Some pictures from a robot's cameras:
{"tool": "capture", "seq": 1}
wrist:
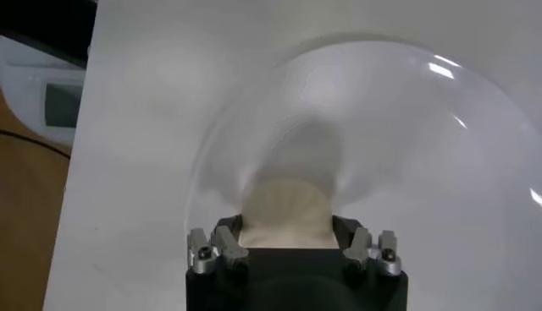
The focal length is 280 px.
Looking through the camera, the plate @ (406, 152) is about 9.9 inches away.
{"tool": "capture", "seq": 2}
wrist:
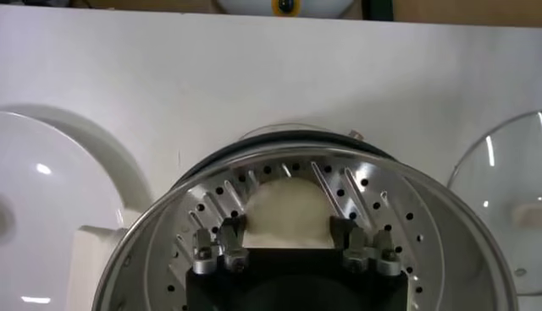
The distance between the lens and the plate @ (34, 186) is 15.0 inches.
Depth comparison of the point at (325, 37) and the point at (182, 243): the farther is the point at (325, 37).
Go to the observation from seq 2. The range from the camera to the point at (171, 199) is 7.9 inches.
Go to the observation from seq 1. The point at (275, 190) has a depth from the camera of 9.6 inches.
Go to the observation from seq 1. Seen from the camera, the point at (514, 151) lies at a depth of 9.6 inches.
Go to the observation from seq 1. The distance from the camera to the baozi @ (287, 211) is 9.4 inches.
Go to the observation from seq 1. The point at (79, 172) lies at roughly 10.2 inches from the camera.
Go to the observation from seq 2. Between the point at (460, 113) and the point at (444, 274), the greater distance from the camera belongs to the point at (460, 113).
